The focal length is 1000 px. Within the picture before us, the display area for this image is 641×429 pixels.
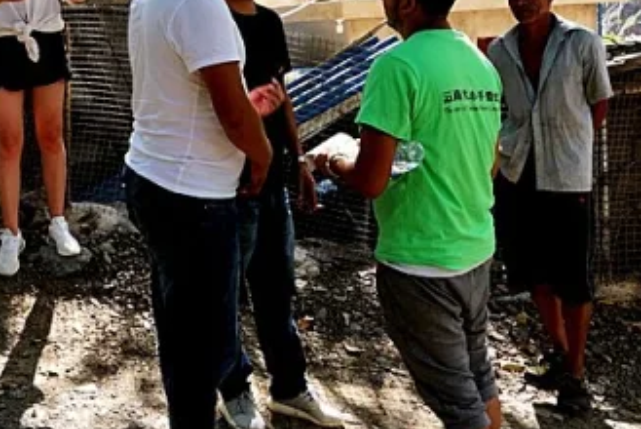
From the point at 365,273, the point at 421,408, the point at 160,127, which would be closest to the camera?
the point at 160,127

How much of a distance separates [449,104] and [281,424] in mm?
1599

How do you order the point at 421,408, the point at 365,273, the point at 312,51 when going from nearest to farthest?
1. the point at 421,408
2. the point at 365,273
3. the point at 312,51

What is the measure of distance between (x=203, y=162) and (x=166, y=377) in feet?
2.07

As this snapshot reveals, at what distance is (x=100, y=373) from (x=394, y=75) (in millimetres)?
2087

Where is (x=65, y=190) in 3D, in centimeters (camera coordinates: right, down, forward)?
(-135, -12, 519)

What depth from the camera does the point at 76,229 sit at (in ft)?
17.6

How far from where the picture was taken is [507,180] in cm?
481

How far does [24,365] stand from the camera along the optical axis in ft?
13.7

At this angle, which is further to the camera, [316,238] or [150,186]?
[316,238]

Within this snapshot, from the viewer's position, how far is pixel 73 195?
19.8ft

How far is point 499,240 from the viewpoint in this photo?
541 centimetres

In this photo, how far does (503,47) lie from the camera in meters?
4.76

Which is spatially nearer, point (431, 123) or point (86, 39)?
point (431, 123)

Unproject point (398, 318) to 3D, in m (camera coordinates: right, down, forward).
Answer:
(0.22, 0.30, 3.09)

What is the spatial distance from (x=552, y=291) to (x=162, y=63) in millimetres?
2640

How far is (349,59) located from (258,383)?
145 inches

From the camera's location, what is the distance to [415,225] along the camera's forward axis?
3003 millimetres

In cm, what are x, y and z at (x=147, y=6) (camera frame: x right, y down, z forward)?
(-47, -57, 267)

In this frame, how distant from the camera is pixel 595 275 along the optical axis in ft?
20.9

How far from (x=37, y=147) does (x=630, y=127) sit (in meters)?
3.55

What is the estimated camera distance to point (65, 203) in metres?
5.36

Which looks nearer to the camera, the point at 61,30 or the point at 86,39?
the point at 61,30
